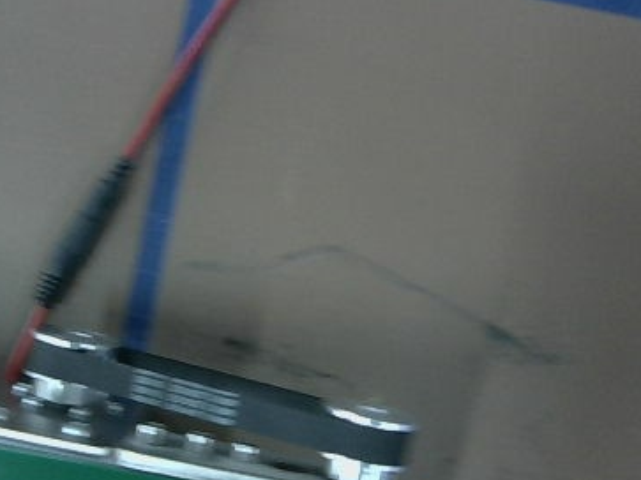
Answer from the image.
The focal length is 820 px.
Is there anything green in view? Yes, there is a green strip at the bottom left edge.
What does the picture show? A blurry view of a brownish-grey surface with blue strips, a red cable with a black sleeve, and a black and metal mechanism at the bottom left.
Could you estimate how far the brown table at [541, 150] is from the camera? 30.4 centimeters
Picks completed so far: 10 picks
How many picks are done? 10 picks
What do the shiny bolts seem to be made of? They seem to be made of metal.
